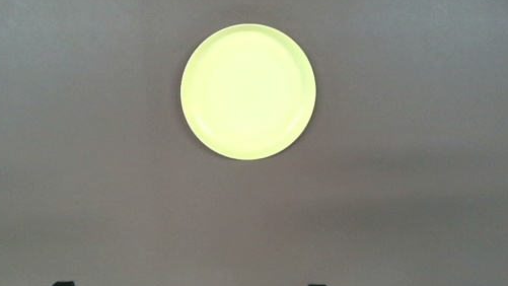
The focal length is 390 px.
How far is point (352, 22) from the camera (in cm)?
53.0
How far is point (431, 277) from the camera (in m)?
0.60
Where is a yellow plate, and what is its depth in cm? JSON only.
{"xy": [249, 83], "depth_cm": 54.2}
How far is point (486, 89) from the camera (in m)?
0.55
